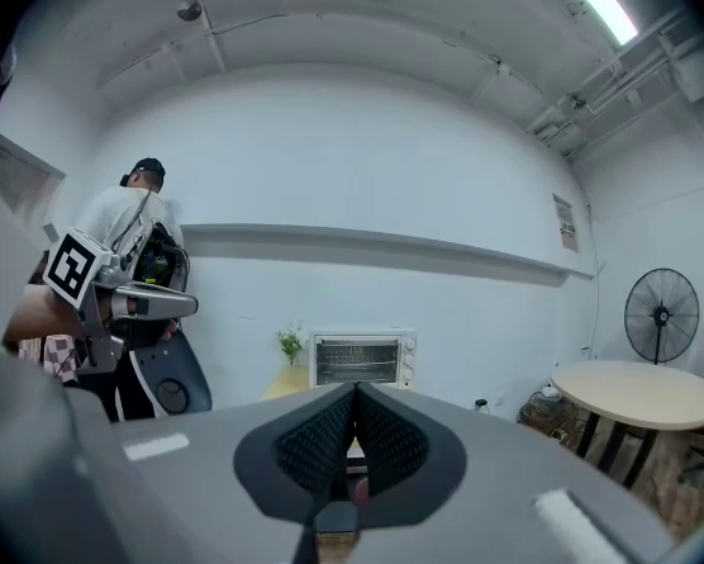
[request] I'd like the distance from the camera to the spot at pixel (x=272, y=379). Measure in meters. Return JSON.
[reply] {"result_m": 1.012}
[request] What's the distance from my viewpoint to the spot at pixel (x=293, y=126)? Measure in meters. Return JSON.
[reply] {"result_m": 1.014}
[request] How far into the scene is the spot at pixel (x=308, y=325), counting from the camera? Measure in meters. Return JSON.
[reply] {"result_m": 1.066}
